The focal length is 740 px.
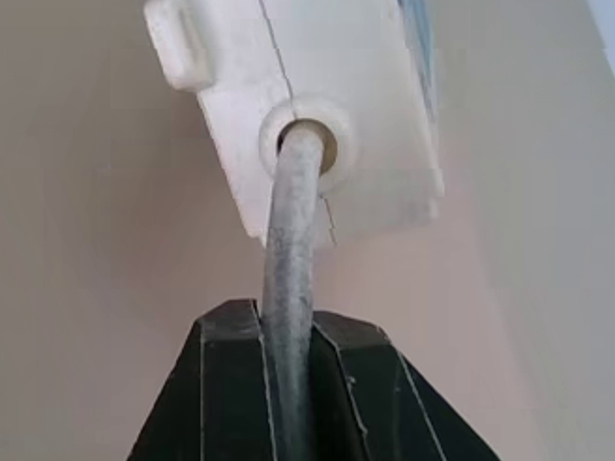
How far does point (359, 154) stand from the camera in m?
0.12

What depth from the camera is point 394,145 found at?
12.0 cm

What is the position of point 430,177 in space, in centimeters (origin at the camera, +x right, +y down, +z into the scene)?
(2.0, -0.9, 12.4)

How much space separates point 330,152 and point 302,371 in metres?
0.05

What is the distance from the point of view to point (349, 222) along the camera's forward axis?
0.12m

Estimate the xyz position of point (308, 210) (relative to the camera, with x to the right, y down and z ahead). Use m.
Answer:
(0.000, -0.003, 0.099)

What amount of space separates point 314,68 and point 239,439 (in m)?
0.07

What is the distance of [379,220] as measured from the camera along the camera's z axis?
12.3 cm

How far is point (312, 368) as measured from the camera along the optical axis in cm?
7.8

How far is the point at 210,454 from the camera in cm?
6.2

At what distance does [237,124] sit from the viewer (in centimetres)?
11.5

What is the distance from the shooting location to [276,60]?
11.3cm

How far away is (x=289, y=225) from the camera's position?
95 millimetres

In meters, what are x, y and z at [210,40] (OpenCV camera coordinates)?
(-0.015, -0.029, 0.112)
